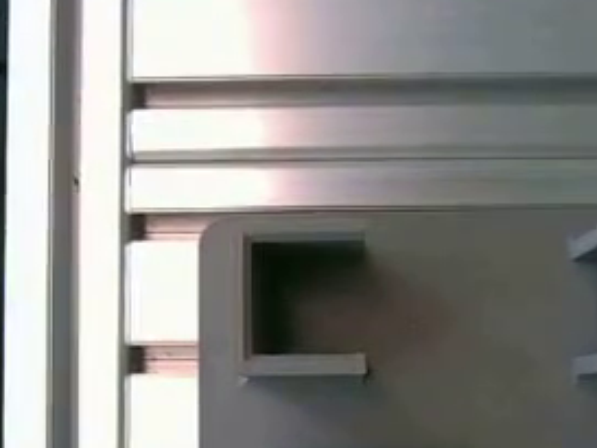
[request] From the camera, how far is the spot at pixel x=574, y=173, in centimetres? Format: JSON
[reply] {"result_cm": 26.0}
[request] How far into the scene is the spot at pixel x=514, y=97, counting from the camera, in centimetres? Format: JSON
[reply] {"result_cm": 26.6}
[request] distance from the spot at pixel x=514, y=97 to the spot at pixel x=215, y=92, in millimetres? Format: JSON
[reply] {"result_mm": 90}
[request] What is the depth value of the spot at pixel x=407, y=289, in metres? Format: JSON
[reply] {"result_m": 0.251}
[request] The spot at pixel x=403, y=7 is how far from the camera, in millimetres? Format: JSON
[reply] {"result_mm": 271}
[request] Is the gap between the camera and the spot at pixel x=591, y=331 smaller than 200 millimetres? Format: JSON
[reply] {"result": false}
